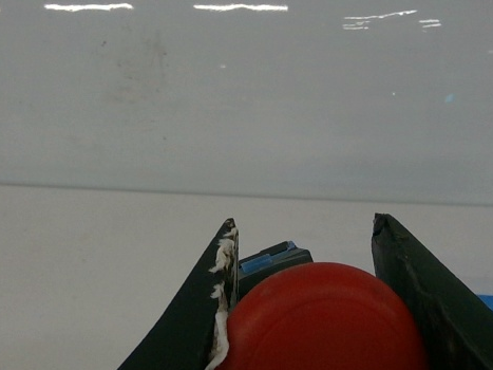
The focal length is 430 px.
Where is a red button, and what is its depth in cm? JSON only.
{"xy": [318, 321], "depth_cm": 6.8}
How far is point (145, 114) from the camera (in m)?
0.550
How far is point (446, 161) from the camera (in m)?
0.528
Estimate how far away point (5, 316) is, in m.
0.412
